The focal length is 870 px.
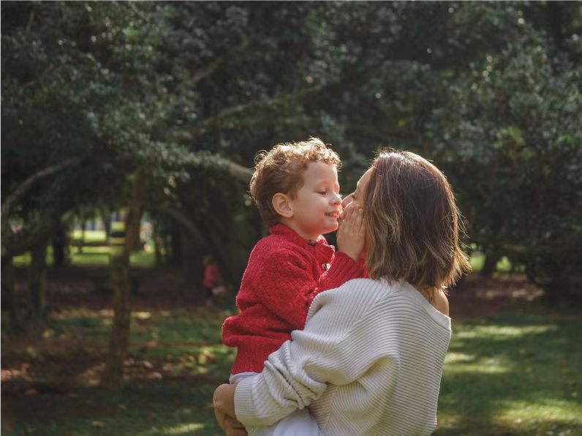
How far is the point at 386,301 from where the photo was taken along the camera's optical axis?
2.90 meters

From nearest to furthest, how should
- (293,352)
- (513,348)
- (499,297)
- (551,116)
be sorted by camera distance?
(293,352) < (551,116) < (513,348) < (499,297)

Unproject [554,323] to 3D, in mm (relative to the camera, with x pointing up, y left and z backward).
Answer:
(-2198, -5483, -18203)

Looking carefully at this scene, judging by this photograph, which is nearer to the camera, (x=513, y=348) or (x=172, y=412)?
(x=172, y=412)

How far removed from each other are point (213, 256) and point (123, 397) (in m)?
12.5

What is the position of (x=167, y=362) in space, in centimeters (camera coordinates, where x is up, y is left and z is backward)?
(-214, 183, -1297)

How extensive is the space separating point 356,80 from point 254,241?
36.2ft

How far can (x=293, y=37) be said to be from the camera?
10555 mm

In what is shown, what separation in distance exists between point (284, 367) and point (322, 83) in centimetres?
787

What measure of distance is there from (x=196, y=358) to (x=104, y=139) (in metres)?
5.70

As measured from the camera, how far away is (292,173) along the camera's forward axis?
11.2 ft

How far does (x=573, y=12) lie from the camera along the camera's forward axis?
540 inches

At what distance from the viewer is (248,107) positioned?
33.2ft

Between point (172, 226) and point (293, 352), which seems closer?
point (293, 352)

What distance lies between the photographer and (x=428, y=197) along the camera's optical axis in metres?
3.04

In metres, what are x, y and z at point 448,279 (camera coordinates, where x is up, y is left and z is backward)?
(-0.22, -0.56, -3.11)

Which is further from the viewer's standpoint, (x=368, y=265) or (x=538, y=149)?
(x=538, y=149)

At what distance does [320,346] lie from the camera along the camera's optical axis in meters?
2.90

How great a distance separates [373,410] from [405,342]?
25 cm

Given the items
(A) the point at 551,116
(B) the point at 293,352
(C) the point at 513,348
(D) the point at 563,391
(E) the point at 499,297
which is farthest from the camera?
(E) the point at 499,297

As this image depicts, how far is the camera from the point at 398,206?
3.00 meters

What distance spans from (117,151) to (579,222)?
4.66 m

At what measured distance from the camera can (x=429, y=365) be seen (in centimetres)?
301
